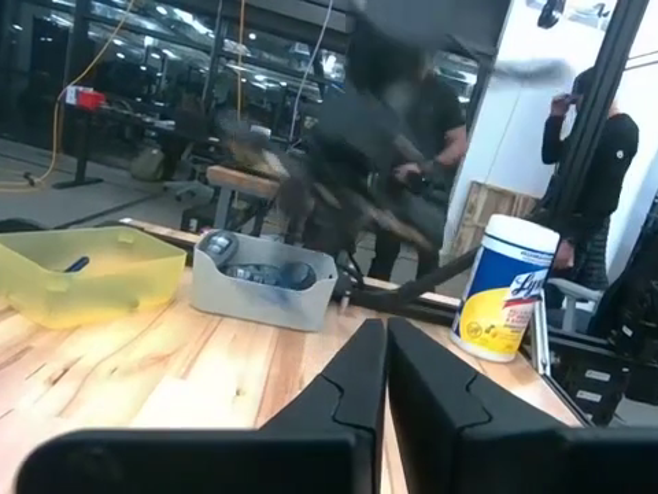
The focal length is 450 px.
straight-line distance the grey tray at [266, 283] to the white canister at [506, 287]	14 inches
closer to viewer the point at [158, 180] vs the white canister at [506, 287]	the white canister at [506, 287]
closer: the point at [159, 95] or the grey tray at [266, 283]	the grey tray at [266, 283]
